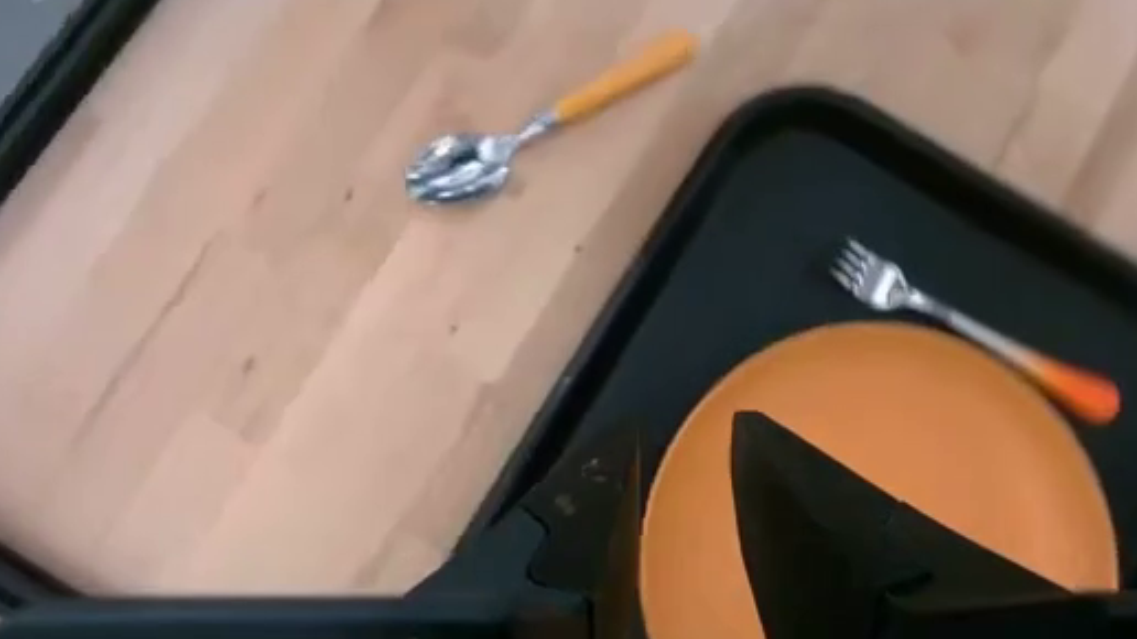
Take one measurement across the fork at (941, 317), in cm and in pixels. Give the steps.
Actual size ≈ 18.5 cm
Opposite edges: (835, 259), (1115, 413)
Size in pixels = √((1115 - 835)² + (413 - 259)²) = 320 px
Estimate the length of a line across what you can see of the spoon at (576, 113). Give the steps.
Actual size ≈ 17.5 cm
Opposite edges: (407, 190), (674, 70)
Size in pixels = √((674 - 407)² + (190 - 70)²) = 293 px
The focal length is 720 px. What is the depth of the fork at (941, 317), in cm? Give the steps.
Distance from the camera = focal length · actual size / size in pixels = 720 · 18.5 / 320 = 41.6 cm
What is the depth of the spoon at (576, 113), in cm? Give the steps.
Distance from the camera = focal length · actual size / size in pixels = 720 · 17.5 / 293 = 43.0 cm
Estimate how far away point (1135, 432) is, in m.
0.41
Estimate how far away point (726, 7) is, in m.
0.44
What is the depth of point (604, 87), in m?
0.42
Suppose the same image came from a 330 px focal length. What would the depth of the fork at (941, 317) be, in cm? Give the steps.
Distance from the camera = focal length · actual size / size in pixels = 330 · 18.5 / 320 = 19.1 cm
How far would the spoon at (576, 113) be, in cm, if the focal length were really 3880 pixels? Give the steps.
Distance from the camera = focal length · actual size / size in pixels = 3880 · 17.5 / 293 = 231.7 cm
